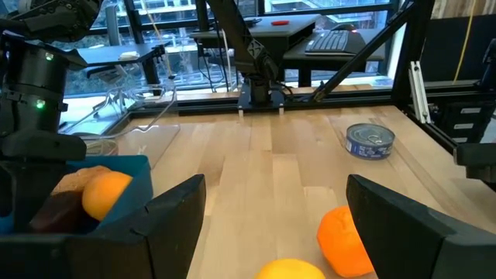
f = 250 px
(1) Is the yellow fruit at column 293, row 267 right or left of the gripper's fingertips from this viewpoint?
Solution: right
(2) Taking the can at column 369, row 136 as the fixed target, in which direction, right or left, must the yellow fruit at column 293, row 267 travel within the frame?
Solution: right
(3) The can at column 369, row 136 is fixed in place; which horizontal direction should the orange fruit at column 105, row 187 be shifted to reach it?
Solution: right
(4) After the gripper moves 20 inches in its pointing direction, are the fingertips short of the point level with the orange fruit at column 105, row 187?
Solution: nope
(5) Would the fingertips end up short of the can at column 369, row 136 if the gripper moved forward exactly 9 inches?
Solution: yep
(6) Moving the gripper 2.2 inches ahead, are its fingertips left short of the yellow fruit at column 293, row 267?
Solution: yep
